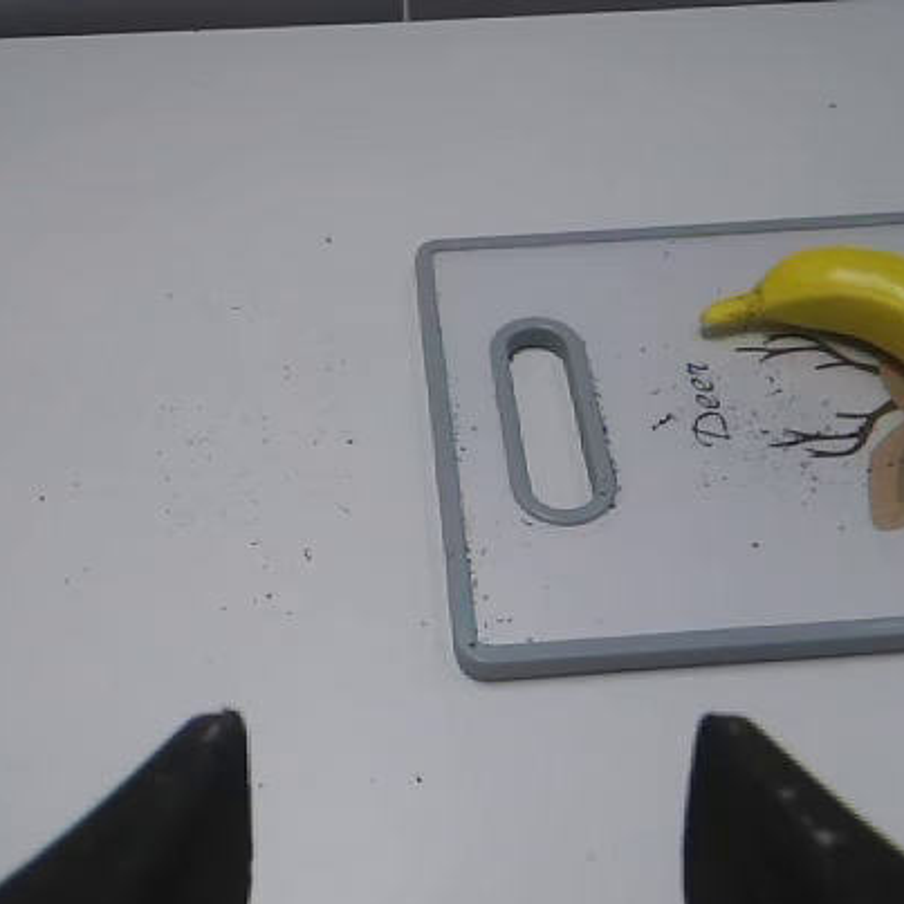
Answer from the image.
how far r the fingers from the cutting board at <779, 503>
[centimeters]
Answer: ~31.9 centimetres
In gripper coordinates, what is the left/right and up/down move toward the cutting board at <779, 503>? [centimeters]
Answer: 12.0 centimetres to the right and 7.1 centimetres down
